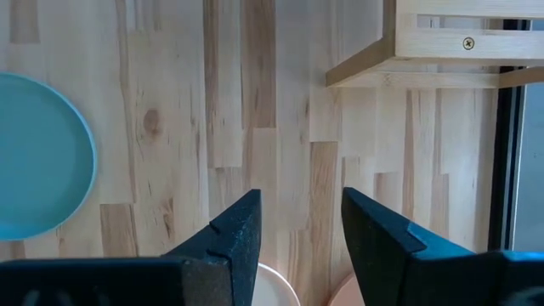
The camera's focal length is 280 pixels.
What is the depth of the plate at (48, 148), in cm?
32.7
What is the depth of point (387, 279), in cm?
7.1
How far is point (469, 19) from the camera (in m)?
0.37
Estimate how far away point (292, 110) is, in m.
0.36
